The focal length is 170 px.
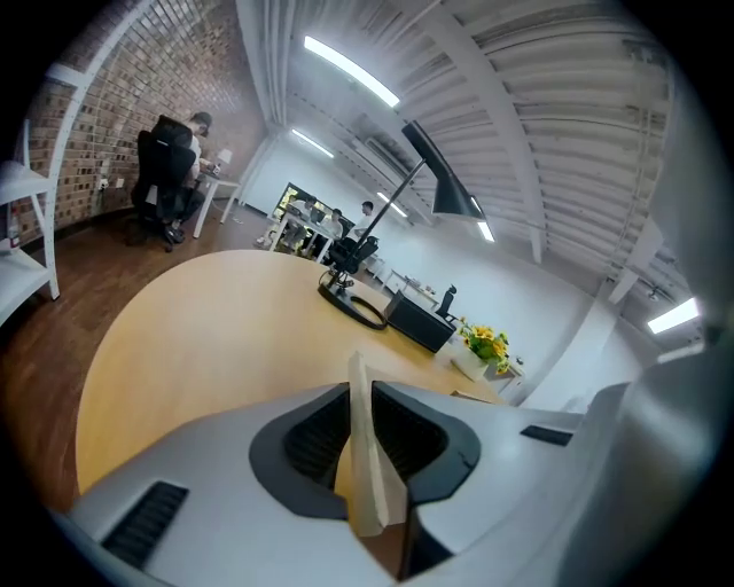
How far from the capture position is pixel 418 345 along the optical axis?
0.584 metres

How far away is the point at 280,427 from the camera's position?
0.170 ft

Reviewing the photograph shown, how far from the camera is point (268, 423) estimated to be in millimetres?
52

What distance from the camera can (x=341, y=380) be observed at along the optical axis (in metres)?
0.249

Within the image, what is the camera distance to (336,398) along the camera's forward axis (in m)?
0.081

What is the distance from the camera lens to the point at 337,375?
0.253 metres
